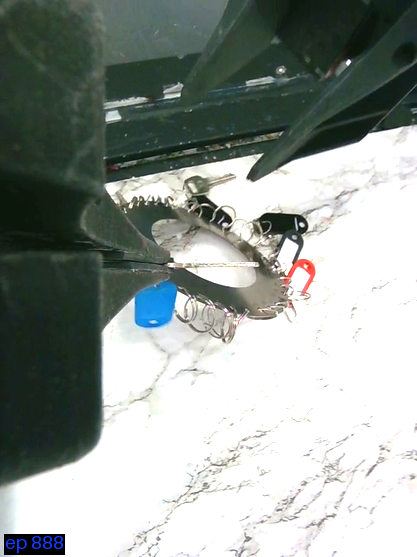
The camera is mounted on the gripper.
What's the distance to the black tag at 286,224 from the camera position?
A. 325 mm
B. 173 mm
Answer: A
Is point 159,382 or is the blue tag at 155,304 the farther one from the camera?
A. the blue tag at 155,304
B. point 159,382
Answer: B
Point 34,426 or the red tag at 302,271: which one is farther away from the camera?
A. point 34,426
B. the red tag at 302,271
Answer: B
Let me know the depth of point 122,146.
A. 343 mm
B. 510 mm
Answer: A
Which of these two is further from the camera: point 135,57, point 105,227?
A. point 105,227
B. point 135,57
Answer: B
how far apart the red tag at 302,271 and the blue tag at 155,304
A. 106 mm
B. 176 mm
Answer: B
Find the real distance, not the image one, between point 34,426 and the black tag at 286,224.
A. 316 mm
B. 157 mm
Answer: A
